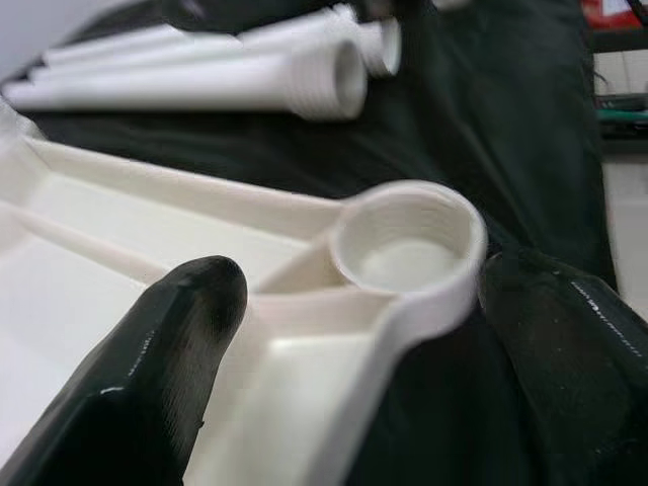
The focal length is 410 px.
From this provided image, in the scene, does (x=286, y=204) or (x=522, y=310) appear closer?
(x=522, y=310)

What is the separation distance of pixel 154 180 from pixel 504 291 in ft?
0.687

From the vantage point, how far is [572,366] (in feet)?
0.226

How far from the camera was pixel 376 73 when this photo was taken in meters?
0.264

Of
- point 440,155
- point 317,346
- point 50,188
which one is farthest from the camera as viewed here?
point 50,188

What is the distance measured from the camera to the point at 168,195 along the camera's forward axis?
0.236 meters

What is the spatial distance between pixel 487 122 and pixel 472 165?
0.038 metres

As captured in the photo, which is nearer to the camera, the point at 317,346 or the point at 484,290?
the point at 484,290

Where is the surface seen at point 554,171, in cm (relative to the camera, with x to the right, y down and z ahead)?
(10.3, -3.2, 19.0)

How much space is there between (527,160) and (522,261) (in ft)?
0.428

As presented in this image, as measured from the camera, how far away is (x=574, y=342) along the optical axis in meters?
0.068

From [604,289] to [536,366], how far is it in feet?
0.064

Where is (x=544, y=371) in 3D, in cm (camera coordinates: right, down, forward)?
(4.0, 2.4, 7.7)

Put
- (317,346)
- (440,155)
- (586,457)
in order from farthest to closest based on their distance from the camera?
1. (440,155)
2. (317,346)
3. (586,457)

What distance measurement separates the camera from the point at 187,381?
0.069m

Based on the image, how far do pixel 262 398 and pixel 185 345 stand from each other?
0.261ft

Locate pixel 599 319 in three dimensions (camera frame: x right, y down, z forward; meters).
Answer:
(0.042, 0.012, 0.065)

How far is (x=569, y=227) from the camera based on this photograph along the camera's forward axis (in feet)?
0.553

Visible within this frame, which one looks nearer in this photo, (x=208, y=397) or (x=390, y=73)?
(x=208, y=397)

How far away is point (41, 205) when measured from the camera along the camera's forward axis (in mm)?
279

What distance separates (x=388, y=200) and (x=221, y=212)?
0.092 m

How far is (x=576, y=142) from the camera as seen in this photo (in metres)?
0.199

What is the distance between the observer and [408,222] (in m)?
0.170
